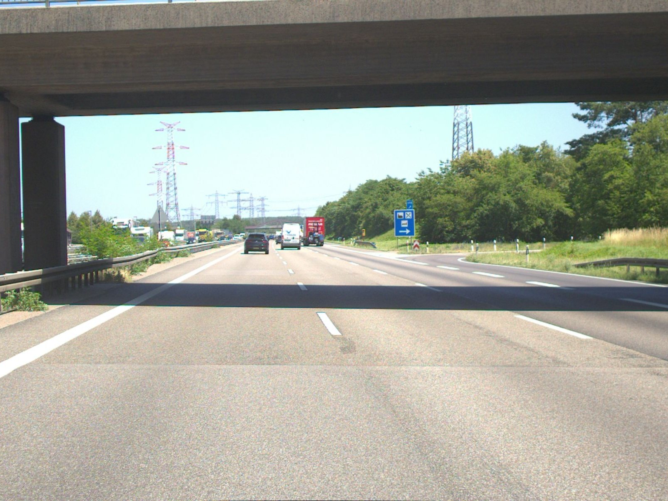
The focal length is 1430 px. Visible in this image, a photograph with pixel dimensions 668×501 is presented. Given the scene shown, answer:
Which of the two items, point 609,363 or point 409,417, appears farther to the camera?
point 609,363

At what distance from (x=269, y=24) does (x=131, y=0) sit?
9.34 feet

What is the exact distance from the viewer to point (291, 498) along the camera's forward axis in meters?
8.23

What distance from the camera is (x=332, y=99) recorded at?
3778 cm

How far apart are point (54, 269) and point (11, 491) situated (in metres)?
24.3

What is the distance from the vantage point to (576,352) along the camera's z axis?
19.5 metres

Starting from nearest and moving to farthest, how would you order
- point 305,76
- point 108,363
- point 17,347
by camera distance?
1. point 108,363
2. point 17,347
3. point 305,76

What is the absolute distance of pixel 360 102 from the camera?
3776cm

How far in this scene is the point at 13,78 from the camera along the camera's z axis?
30.7 metres

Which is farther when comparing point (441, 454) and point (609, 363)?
point (609, 363)

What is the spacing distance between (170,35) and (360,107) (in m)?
10.4

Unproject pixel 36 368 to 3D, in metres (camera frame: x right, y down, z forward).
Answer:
(-3.33, 1.31, 15.95)

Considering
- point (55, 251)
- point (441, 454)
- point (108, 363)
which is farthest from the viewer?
point (55, 251)

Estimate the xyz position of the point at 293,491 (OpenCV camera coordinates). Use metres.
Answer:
(-0.24, 1.43, 8.55)

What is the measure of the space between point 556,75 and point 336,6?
17.4ft

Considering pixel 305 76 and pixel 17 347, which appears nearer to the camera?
pixel 17 347

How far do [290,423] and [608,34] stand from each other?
19.9 m

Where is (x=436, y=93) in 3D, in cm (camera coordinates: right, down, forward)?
(270, -409, 3750)

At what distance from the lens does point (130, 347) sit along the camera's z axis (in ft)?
62.6

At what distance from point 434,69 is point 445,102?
25.8 feet

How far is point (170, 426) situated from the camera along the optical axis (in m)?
11.3

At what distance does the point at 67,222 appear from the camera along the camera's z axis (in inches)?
1518

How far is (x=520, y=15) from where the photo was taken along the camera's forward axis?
27914mm
